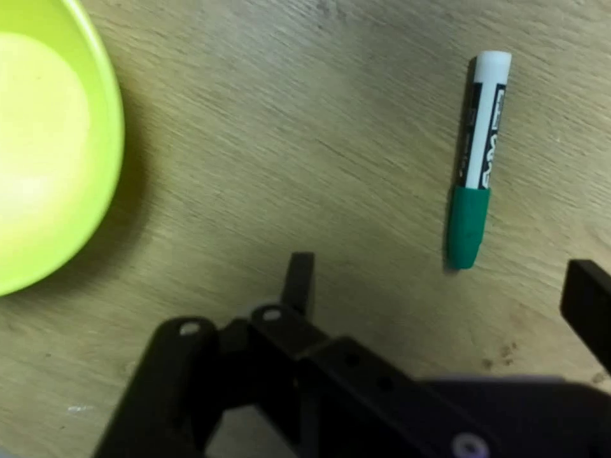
Please report the distance between the lens and point (394, 238). Use centimeters. Leave out the unit. 29.8
How far into the scene is point (386, 113), counting from the camera in centimeters? Leave out the unit. 27.7
what depth is point (44, 322) at
Use centimeters. Leave out the unit. 31.7
distance camera point (582, 42)
Use centimeters. Leave out the unit. 26.4
How far off is point (386, 113) from point (394, 238) in centimeters? Leave out the unit. 7.9
